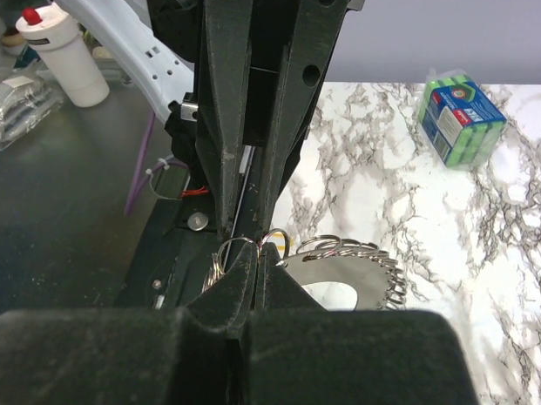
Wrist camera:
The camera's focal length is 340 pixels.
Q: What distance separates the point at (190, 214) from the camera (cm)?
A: 50 cm
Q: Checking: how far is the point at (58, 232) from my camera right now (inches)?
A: 20 in
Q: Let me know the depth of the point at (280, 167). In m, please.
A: 0.15 m
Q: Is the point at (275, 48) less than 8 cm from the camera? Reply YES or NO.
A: NO
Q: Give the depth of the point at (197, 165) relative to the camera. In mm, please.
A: 473 mm
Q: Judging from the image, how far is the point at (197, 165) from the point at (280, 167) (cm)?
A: 34 cm
